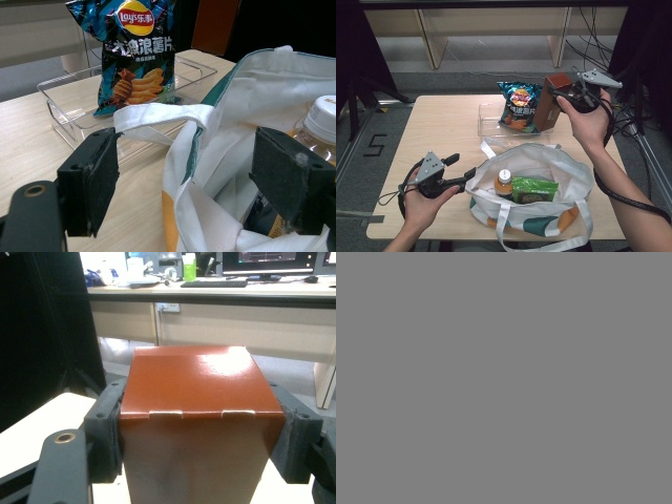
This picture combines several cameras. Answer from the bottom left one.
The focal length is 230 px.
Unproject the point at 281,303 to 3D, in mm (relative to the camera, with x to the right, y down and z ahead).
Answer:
(447, -295, 889)

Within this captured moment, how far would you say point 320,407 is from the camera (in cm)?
149.9

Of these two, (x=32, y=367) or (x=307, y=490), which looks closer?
(x=307, y=490)

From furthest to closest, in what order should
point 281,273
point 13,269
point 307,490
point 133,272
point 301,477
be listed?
point 133,272
point 281,273
point 13,269
point 307,490
point 301,477

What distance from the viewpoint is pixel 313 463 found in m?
0.07

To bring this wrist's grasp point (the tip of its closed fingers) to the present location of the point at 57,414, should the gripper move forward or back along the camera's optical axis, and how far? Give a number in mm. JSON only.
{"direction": "forward", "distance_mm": 473}

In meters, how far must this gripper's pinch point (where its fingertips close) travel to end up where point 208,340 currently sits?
1.56

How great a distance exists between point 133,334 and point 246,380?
5.906 ft

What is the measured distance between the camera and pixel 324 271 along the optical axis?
4.910 feet

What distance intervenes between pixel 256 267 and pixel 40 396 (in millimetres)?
1705

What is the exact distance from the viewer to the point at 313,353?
4.499ft

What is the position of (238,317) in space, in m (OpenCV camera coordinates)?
(0.453, -0.386, 1.456)

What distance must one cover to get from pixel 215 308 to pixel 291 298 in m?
0.65

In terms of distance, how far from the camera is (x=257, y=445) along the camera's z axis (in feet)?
0.27

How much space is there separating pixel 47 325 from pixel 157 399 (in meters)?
1.52

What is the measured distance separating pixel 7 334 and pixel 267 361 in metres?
2.02

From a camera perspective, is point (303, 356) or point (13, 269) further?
point (303, 356)

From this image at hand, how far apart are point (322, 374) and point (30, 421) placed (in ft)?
5.49

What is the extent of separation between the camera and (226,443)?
80 mm

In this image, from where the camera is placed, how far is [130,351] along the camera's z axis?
8.393 ft

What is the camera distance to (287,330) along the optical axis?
1370mm

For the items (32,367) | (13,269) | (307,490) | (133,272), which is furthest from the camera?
(133,272)

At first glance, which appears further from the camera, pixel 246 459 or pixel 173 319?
pixel 173 319

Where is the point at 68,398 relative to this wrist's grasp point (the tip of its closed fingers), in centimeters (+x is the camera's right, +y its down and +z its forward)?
(-29.1, 4.9, 53.4)

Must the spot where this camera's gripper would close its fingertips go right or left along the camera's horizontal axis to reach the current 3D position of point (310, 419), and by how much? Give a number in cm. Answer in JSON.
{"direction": "right", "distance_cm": 3.4}

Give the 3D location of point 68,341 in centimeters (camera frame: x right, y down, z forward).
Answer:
(-62.6, -22.9, 144.2)

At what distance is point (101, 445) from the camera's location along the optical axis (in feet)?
0.24
